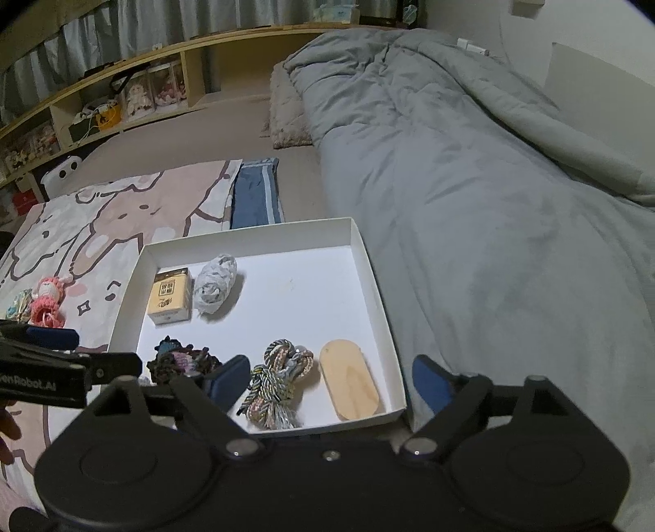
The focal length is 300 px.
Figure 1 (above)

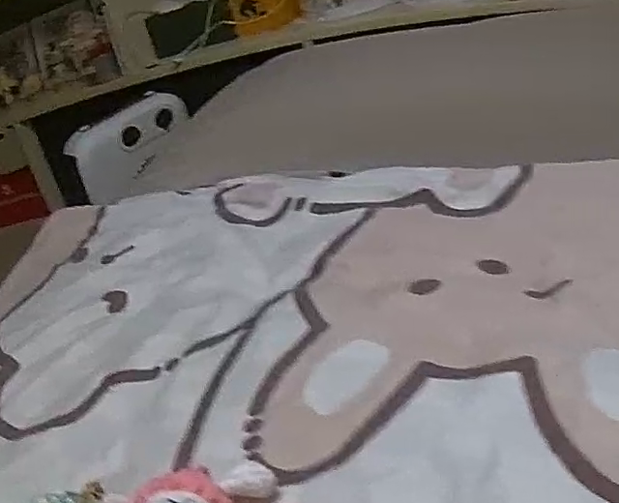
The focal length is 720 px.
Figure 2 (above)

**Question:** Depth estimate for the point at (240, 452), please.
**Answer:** About 416 millimetres.

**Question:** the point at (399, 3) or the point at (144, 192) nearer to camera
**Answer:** The point at (144, 192), by the look of it.

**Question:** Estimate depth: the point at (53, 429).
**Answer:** Around 490 millimetres.

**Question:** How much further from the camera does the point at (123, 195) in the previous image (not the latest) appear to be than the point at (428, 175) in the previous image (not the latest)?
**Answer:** Around 214 millimetres deeper.

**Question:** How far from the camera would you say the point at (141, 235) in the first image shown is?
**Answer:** 493 millimetres from the camera.

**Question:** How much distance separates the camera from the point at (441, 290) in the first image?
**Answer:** I'd say 268 millimetres.

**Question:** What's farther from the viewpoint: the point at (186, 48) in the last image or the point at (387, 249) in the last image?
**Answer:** That's the point at (186, 48) in the last image.

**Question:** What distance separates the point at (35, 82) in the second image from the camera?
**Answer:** I'd estimate 1537 millimetres.

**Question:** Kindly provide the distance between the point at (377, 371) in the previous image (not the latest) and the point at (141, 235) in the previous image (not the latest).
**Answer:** It comes to 488 millimetres.

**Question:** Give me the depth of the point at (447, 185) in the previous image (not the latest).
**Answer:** It's about 349 millimetres away.

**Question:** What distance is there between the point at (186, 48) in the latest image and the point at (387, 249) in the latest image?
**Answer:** It comes to 920 millimetres.

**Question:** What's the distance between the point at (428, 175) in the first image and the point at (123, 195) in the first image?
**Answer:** Approximately 675 millimetres.

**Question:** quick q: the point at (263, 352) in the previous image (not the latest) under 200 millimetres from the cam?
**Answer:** Nope.

